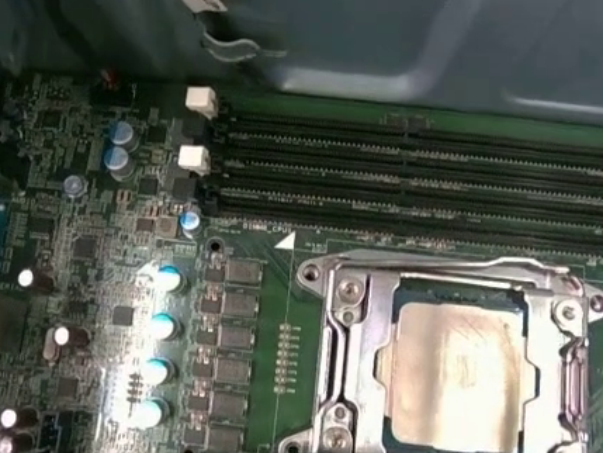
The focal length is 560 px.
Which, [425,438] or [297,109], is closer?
[425,438]

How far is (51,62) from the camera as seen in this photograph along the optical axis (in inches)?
7.56

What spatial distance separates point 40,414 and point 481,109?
0.17 m

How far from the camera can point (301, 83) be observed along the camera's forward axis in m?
0.20

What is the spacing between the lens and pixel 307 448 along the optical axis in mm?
166

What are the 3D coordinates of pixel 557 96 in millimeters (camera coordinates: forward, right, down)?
(188, 84, -42)

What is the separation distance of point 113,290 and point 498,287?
0.12m

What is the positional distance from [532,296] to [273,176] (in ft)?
0.30

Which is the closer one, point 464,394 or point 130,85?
point 464,394

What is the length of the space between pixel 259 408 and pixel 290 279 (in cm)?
4.2

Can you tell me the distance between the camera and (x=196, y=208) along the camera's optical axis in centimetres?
17.8

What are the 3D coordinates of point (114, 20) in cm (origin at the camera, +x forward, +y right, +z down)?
(16.7, -5.5, -6.1)

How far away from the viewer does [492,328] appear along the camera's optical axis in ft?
0.56

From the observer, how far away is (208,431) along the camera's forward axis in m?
0.16

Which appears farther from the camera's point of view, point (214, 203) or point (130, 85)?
point (130, 85)

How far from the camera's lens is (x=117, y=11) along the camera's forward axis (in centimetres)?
16.3

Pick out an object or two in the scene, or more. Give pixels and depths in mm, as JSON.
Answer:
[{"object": "cpu cover", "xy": [568, 386], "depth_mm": 170}]

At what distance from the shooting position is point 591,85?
7.08 inches
